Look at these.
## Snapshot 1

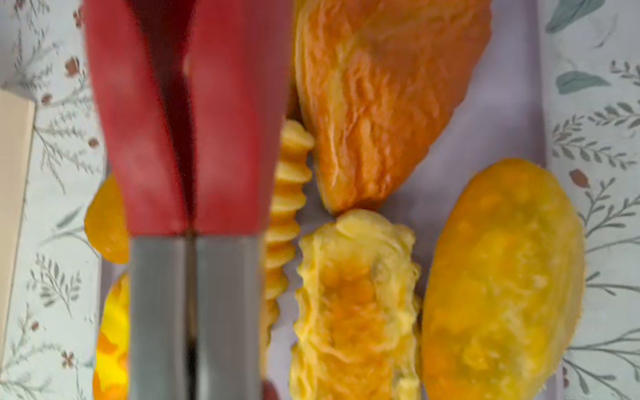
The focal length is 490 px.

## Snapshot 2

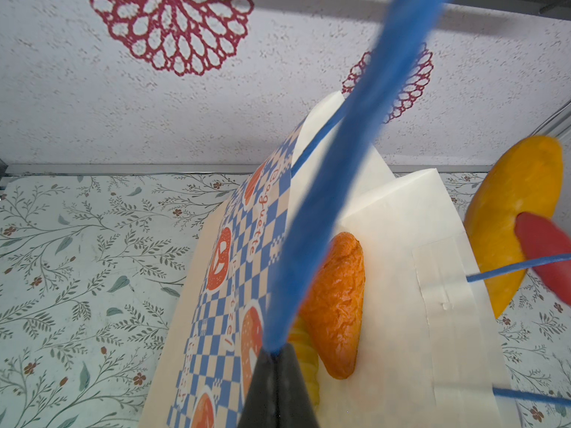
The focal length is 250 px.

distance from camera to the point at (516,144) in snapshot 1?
29.7cm
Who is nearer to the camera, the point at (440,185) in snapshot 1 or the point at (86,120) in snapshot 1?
the point at (440,185) in snapshot 1
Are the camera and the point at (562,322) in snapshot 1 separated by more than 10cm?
yes
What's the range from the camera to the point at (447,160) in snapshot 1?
30.2cm
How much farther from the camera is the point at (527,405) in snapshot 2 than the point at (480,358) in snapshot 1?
14.9cm
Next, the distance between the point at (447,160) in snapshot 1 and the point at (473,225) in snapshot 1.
6.5cm
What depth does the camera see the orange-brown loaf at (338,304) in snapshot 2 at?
23.8cm
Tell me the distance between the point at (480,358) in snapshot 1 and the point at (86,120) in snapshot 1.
30.0cm
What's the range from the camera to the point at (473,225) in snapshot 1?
24.5cm
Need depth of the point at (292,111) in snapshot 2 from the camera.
48.6cm
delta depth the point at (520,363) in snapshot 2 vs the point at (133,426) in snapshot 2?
11.3cm
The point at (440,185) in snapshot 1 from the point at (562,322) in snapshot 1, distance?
9.2cm
